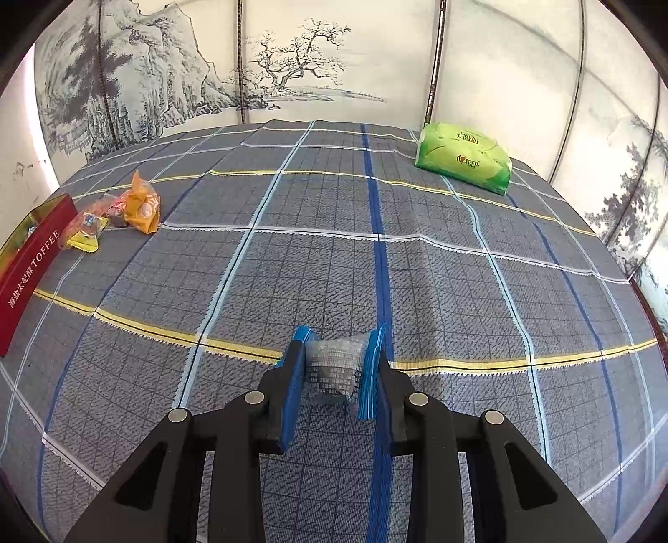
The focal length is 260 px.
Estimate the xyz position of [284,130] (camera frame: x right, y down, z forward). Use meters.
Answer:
(-0.095, -0.290, 0.419)

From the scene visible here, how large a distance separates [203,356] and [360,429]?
0.302 ft

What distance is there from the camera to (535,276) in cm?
18.4

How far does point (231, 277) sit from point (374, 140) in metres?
0.36

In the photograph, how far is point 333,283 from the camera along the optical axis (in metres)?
0.17

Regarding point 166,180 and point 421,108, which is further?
point 421,108

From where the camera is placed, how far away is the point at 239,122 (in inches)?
22.83

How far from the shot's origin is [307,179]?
10.48 inches

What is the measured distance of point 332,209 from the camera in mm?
225

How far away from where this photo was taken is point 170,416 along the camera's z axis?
0.06m

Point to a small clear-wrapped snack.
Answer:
[334, 370]

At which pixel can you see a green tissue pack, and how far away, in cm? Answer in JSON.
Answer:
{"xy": [464, 157], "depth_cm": 27.5}

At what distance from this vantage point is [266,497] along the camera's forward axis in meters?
0.08

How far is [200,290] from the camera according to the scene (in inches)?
6.18

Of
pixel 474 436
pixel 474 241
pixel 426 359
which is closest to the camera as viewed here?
pixel 474 436

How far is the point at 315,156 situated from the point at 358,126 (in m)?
0.21

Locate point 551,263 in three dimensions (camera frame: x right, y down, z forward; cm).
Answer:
(22.8, -2.1, 20.0)

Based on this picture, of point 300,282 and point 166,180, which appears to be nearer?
point 300,282

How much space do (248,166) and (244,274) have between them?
19.8 cm
